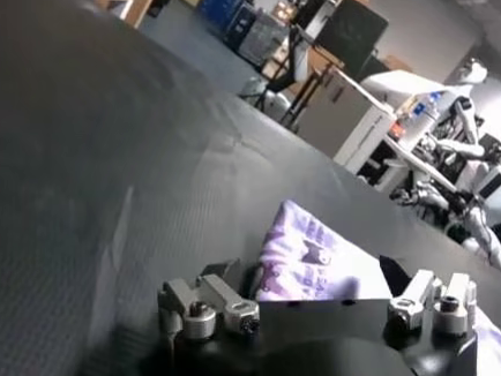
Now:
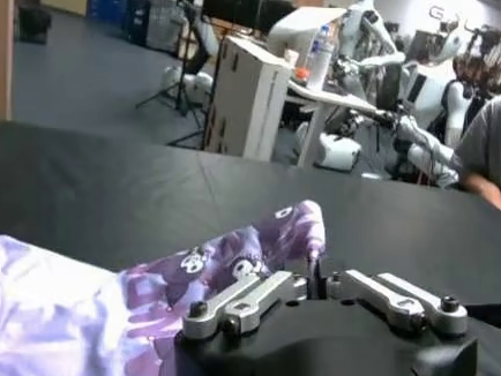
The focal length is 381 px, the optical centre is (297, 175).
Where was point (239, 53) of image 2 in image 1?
[346, 88]
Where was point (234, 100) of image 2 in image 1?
[324, 129]
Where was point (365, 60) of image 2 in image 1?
[443, 140]
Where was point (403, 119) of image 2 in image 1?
[474, 210]
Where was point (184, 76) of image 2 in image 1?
[266, 91]
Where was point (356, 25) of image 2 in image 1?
[447, 106]
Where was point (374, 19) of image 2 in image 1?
[467, 106]
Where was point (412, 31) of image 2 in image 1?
[482, 133]
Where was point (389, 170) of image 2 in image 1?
hidden
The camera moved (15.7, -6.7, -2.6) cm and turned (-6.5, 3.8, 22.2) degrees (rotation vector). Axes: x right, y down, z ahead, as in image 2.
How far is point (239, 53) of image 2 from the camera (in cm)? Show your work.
Match in image 1: (346, 88)
Lens distortion: small
With the camera's turn undone = (346, 88) rotated by (6.5, -3.8, -22.2) degrees = (276, 35)
Shift in x = 276 - 239 = 37 px
Pixels from centre = 276 - 297 = -21 px
Depth = (focal length * move right - pixels from centre * move ahead) / shift = (381 * 15.7 - (-21) * (-2.6)) / 37 = (5981.7 - 54.6) / 37 = 5927.1 / 37 = 160.2 cm
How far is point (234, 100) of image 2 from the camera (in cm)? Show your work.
Match in image 1: (324, 129)
Lens distortion: small
With the camera's turn undone = (324, 129) rotated by (6.5, -3.8, -22.2) degrees = (271, 83)
Shift in x = 271 - 234 = 37 px
Pixels from centre = 271 - 297 = -26 px
Depth = (focal length * move right - pixels from centre * move ahead) / shift = (381 * 15.7 - (-26) * (-2.6)) / 37 = (5981.7 - 67.6) / 37 = 5914.1 / 37 = 159.8 cm
